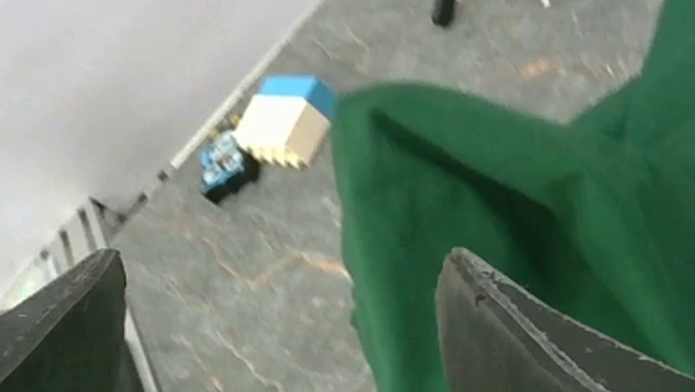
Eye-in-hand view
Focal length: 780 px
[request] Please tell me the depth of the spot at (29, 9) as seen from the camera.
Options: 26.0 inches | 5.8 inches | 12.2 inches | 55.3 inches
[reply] 26.0 inches
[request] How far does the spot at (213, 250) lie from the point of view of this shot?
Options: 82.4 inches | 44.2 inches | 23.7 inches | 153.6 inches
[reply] 23.7 inches
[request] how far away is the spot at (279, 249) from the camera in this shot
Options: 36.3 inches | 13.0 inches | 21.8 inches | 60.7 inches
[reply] 21.8 inches
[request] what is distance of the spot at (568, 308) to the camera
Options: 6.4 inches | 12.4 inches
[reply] 12.4 inches
